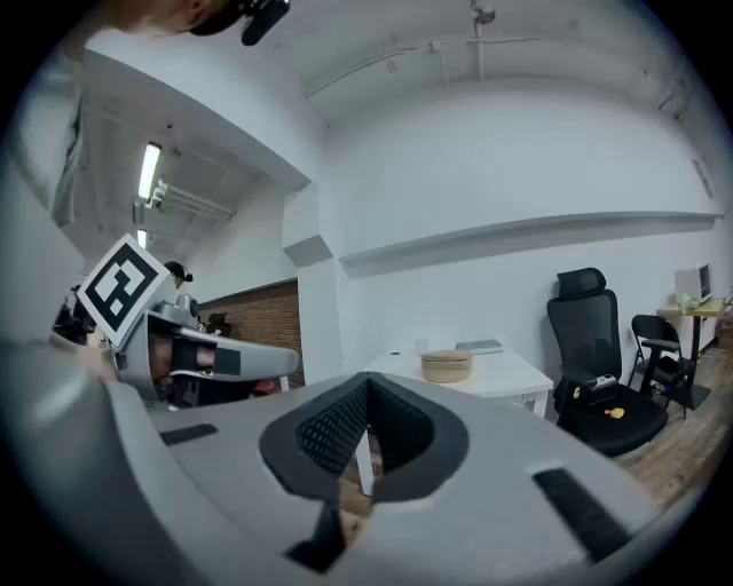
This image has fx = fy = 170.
From where this photo was taken, how far away is the surface at (387, 301)? Don't use digits. -> One hundred twenty-seven centimetres
Is the surface at (422, 165) nearer the camera than the surface at (478, 349) is? Yes or no? -> No
Which one is less deep in the scene, the surface at (419, 252) or the surface at (243, 329)? -> The surface at (419, 252)
When you look at this picture and think about how far things are from the camera, which would you say is nearer, the surface at (399, 237) or the surface at (355, 300)? -> The surface at (399, 237)
Estimate the true distance between the surface at (478, 349) and the surface at (355, 300). Don't use digits. -> Ninety-three centimetres
